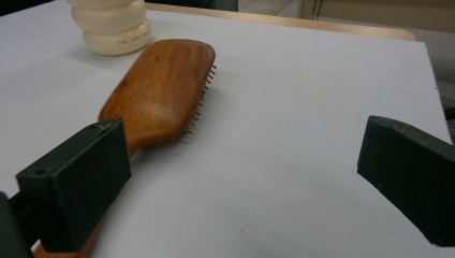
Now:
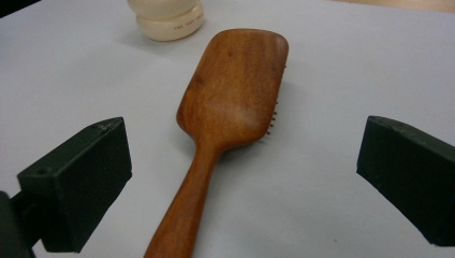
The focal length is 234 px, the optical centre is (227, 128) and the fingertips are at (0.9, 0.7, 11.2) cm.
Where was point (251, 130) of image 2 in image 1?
[166, 126]
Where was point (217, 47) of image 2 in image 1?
[147, 54]
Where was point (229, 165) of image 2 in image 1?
[147, 163]
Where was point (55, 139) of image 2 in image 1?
out of view
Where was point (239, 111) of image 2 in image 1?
[156, 108]
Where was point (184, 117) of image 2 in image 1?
[103, 116]
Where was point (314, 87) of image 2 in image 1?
[244, 93]
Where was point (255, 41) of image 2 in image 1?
[183, 48]
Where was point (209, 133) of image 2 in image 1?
[126, 130]
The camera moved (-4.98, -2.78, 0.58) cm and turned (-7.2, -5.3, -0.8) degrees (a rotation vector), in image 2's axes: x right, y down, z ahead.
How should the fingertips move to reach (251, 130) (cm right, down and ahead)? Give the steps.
Same point in image 1: (166, 126)
Lens distortion: small
With the camera's turn undone = (166, 126) rotated by (7.2, 5.3, 0.8) degrees = (188, 96)
Disparity in x = 188 - 251 = -63 px
Pixels from centre = 188 - 227 = -39 px
Depth = (focal length × move right - pixels from centre × move ahead) / disparity = (234 × (-4.98) - (-39) × 0.58) / (-63) = (-1165.32 - (-22.62)) / (-63) = -1142.7 / (-63) = 18.1 cm
Right of the camera = (x - centre x) × depth / focal length = (251 - 227) × 18.1 / 234 = 1.9 cm
Down from the camera = (y - centre y) × depth / focal length = (130 - 128) × 18.1 / 234 = 0.2 cm
Offset = (right, down, depth) - fingertips = (1.9, 0.2, 18.1) - (0.9, 0.7, 11.2) = (1.0, -0.5, 6.9) cm
If I closed now, would that point be between the fingertips? no
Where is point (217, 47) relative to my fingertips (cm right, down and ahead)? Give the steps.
Same point in image 1: (147, 54)
Lens distortion: small
With the camera's turn undone = (147, 54) rotated by (7.2, 5.3, 0.8) degrees = (168, 22)
Disparity in x = 168 - 217 = -49 px
Pixels from centre = 168 - 227 = -59 px
Depth = (focal length × move right - pixels from centre × move ahead) / disparity = (234 × (-4.98) - (-59) × 0.58) / (-49) = (-1165.32 - (-34.22)) / (-49) = -1131.1 / (-49) = 23.1 cm
Right of the camera = (x - centre x) × depth / focal length = (217 - 227) × 23.1 / 234 = -1.0 cm
Down from the camera = (y - centre y) × depth / focal length = (47 - 128) × 23.1 / 234 = -8.0 cm
Offset = (right, down, depth) - fingertips = (-1.0, -8.0, 23.1) - (0.9, 0.7, 11.2) = (-1.9, -8.7, 11.9) cm
If I closed now, would that point be between the fingertips? no
